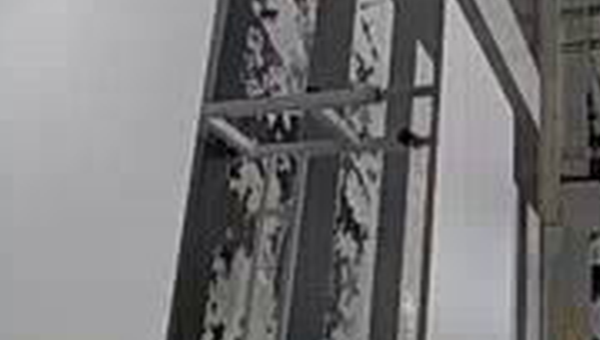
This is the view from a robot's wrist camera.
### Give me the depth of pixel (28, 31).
0.447 meters

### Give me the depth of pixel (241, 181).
2.088 meters

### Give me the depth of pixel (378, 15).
3.118 meters

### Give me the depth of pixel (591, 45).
7.115 meters

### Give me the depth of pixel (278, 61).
2.298 meters

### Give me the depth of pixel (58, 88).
0.469 meters

